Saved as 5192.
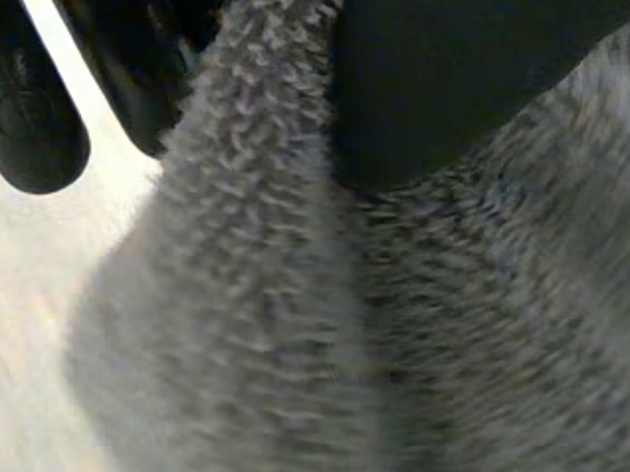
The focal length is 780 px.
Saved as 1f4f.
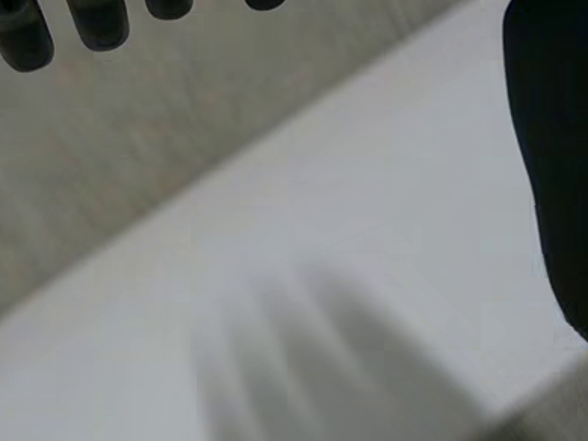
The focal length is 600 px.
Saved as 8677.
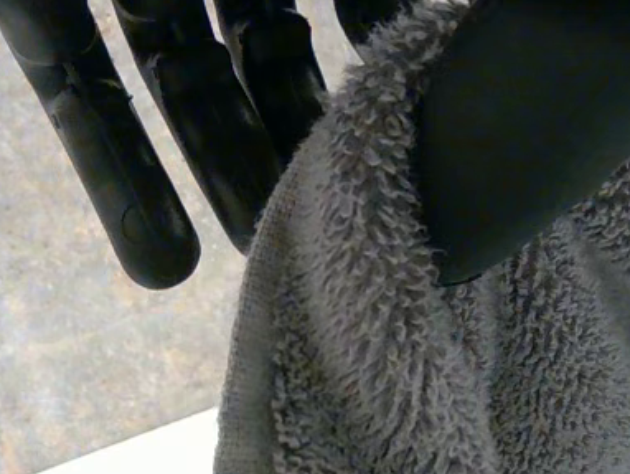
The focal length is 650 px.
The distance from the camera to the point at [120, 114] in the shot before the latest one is 57 cm.
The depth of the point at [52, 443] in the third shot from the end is 49 cm.
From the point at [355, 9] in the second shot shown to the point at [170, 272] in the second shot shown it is 33 cm.
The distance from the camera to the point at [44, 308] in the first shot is 52 cm.
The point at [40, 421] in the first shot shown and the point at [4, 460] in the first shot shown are 3 cm apart.
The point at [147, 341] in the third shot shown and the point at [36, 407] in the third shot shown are 13 cm apart.
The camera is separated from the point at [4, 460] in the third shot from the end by 48 cm.
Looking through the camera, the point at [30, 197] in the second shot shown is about 58 cm away.
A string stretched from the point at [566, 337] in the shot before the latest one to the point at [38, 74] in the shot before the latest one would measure 50 cm.
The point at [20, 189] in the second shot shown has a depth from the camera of 57 cm.
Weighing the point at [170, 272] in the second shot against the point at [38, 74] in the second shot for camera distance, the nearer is the point at [170, 272] in the second shot.
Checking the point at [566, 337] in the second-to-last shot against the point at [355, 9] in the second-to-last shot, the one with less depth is the point at [566, 337] in the second-to-last shot.
